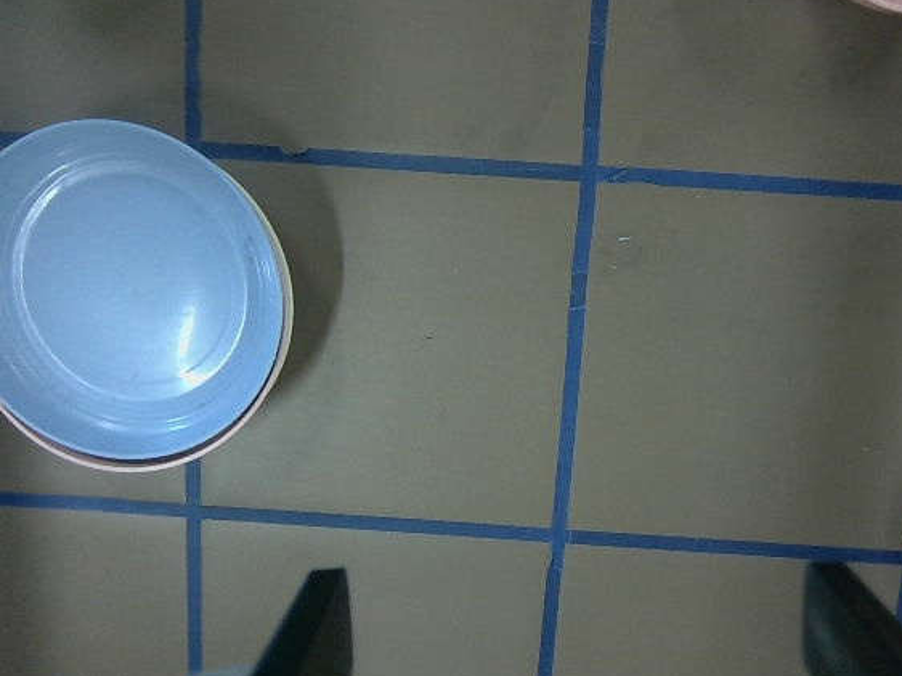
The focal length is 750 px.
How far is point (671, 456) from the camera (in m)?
0.492
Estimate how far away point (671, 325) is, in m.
0.476
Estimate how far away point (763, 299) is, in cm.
47.3
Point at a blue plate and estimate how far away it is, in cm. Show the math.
Position in the image: (145, 293)
Edge pixels: (144, 129), (144, 460)
Apparent span = 460 − 129 = 331 px
Physical span ≈ 19.9 cm
Distance from the camera = focal length × physical span / apparent span = 750 × 19.9 / 331 = 45.1 cm
